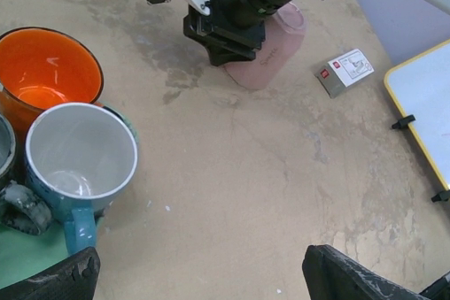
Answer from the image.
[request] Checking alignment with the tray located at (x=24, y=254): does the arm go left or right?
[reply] left
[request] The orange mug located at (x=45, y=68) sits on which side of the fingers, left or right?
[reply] left
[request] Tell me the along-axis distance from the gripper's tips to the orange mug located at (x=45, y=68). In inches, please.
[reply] 9.6
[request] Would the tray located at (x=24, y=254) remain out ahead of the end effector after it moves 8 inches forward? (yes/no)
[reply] No.
